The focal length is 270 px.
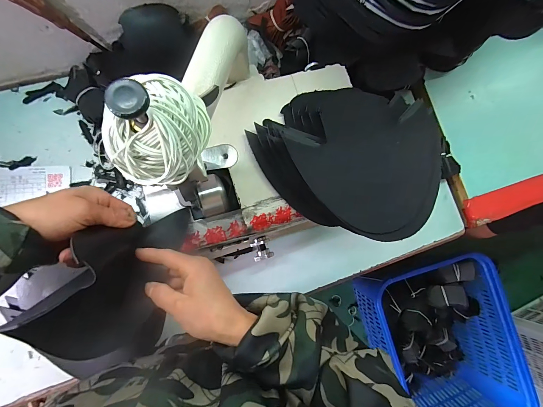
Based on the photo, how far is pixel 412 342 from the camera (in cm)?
110.1

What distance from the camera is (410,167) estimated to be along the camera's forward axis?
14.33 inches

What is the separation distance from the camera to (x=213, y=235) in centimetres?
37.1

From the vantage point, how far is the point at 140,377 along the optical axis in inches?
10.26

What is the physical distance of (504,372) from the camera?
1.074m

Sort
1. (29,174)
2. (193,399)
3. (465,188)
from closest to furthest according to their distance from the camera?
(193,399) → (29,174) → (465,188)

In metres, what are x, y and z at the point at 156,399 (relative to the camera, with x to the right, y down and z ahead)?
(-0.102, 0.174, 0.239)

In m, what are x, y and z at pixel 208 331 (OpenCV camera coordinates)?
(-0.062, 0.126, 0.264)

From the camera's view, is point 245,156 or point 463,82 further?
point 463,82

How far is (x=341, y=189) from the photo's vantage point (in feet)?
1.172

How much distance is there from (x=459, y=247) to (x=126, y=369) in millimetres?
1416

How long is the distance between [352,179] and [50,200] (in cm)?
33.3

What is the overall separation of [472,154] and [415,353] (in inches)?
35.73

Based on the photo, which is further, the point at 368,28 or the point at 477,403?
the point at 477,403

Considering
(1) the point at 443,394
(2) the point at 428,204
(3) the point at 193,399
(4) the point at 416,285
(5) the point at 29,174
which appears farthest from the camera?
(1) the point at 443,394

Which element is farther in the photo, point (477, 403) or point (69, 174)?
point (477, 403)

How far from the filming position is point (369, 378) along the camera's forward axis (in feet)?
0.929

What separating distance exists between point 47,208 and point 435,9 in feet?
1.540

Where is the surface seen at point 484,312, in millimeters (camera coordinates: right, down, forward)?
(884, 454, 1117)

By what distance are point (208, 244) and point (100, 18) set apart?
39.9cm

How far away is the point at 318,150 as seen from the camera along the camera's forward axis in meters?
0.348

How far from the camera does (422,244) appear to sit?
0.561 metres

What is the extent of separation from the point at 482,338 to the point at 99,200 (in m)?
1.508
